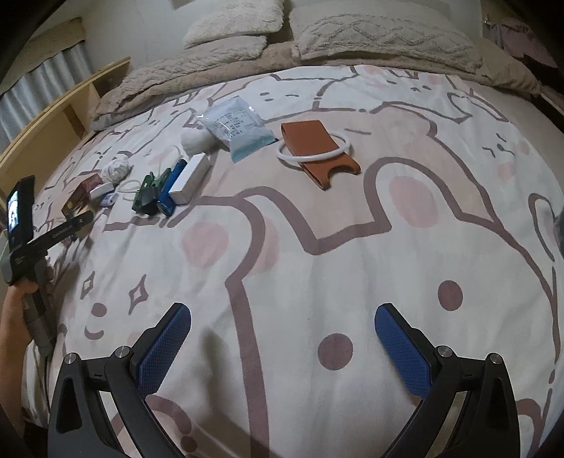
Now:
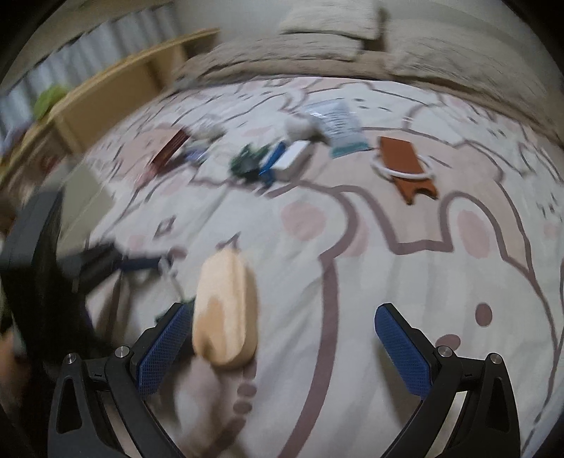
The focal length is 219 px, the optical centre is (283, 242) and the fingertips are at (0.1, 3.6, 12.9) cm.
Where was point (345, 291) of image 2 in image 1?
[258, 316]
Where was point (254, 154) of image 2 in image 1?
[156, 181]
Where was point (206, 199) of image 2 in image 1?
[116, 244]
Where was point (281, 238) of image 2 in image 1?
[184, 271]
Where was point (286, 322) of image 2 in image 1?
[202, 369]
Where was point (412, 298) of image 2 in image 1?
[349, 304]
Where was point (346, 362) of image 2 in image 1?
[280, 400]
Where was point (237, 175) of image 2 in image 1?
[141, 209]
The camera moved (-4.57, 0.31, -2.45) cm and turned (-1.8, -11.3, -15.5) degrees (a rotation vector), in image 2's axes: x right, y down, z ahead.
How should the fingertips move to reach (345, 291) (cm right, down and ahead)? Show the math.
In image 1: (258, 316)
Lens distortion: small
Corrected for the turn = (258, 316) rotated by (1.8, 11.3, 15.5) degrees = (283, 304)
Disparity in x = 283 − 345 = -62 px
Pixels from centre = 283 − 283 = 0 px
Depth = (focal length × move right − pixels from centre × move ahead) / disparity = (219 × (-4.57) − 0 × (-2.45)) / (-62) = (-1000.83 − 0) / (-62) = -1000.83 / (-62) = 16.1 cm
Right of the camera ≈ 4.8 cm
Down from the camera ≈ 3.7 cm
Offset = (right, down, depth) − fingertips = (4.8, 3.7, 16.1) − (0.1, 3.6, 12.9) = (4.7, 0.1, 3.2) cm
Would the fingertips close on that exact spot? no
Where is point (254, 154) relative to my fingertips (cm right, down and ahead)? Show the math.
In image 1: (156, 181)
Lens distortion: too large to triangulate
Estimated depth ≈ 27.9 cm
Right of the camera ≈ -4.0 cm
Down from the camera ≈ -12.1 cm
Offset = (right, down, depth) − fingertips = (-4.0, -12.1, 27.9) − (0.1, 3.6, 12.9) = (-4.1, -15.7, 15.0) cm
Would the fingertips close on that exact spot? no
